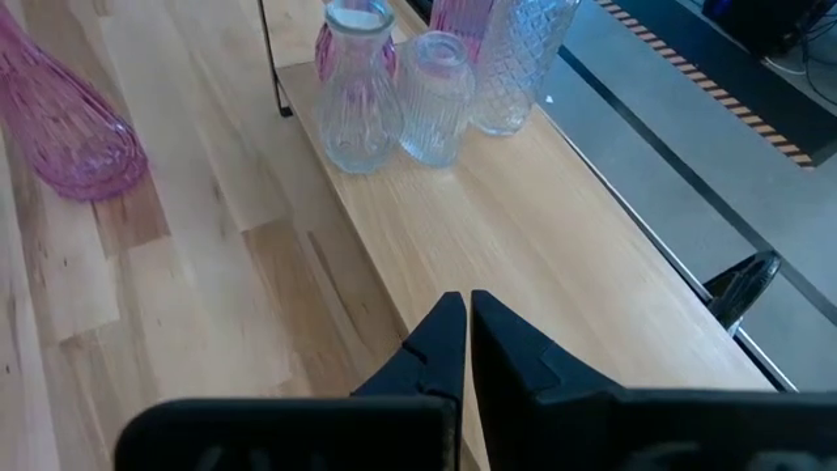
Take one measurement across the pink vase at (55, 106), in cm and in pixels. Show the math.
Real size ≈ 5.9 cm
Opposite edges: (17, 145), (81, 80)
Size in pixels = √((81 − 17)² + (145 − 80)²) = 91 px
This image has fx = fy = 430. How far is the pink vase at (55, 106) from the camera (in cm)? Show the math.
Distance = focal length × real size ÷ size in pixels = 430 × 5.9 ÷ 91 = 27.9 cm
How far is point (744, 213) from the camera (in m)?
1.599
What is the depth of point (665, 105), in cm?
187.0
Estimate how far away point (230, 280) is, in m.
0.300
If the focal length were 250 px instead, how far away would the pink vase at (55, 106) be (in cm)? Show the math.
Distance = focal length × real size ÷ size in pixels = 250 × 5.9 ÷ 91 = 16.2 cm
